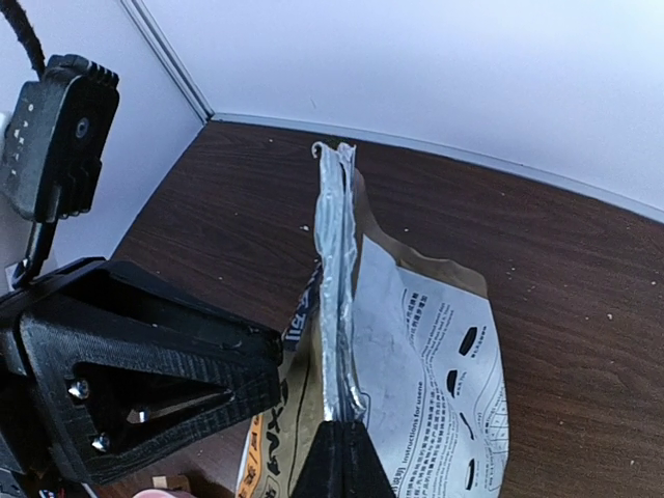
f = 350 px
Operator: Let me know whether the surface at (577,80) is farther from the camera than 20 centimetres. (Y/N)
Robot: Y.
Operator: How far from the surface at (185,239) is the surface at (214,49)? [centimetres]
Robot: 34.8 centimetres.
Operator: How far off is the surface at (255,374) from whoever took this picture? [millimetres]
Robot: 99 millimetres.
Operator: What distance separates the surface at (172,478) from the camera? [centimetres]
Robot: 32.7 centimetres.
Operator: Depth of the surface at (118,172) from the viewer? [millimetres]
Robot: 601 millimetres.
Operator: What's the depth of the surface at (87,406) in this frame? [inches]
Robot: 3.2 inches.
